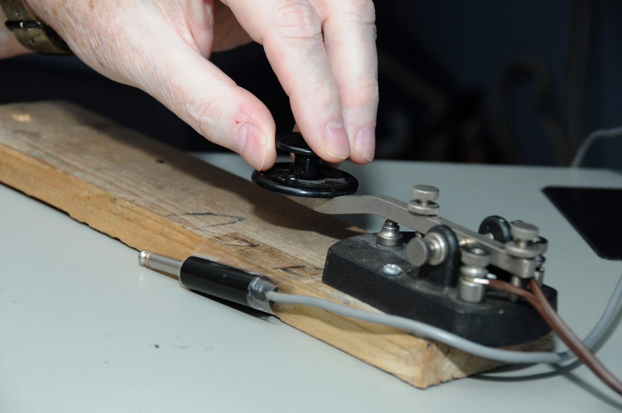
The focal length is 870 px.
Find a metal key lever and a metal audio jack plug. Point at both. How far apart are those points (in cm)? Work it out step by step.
Metal key lever: at (420, 225), depth ≈ 30.2 cm
Metal audio jack plug: at (214, 279), depth ≈ 31.1 cm
Offset across the image ≈ 7.5 cm
Depth offset = 31.1 - 30.2 = 0.9 cm
Distance = √(offset across the image² + depth offset²) = √(7.5² + 0.9²) = 7.6 cm
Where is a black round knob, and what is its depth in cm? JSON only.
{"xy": [303, 173], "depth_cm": 34.2}
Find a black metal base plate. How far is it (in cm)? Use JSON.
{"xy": [428, 295], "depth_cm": 27.8}
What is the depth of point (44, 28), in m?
0.43
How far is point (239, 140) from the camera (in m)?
0.35
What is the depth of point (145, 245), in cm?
35.8
